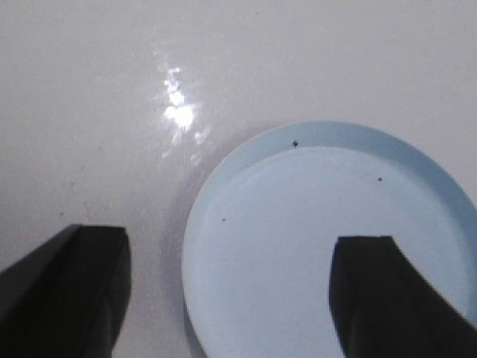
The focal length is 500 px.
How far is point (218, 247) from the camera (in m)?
0.306
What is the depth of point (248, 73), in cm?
36.4
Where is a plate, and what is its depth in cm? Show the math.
Pixel: (304, 185)
Endpoints: (199, 339), (460, 189)
Span in the image = sqrt((460 - 199)^2 + (339 - 189)^2) = 301 px
Actual span ≈ 18.6 cm
Distance from the camera = focal length * actual span / span in the image = 500 * 18.6 / 301 = 30.9 cm
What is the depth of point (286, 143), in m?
0.338
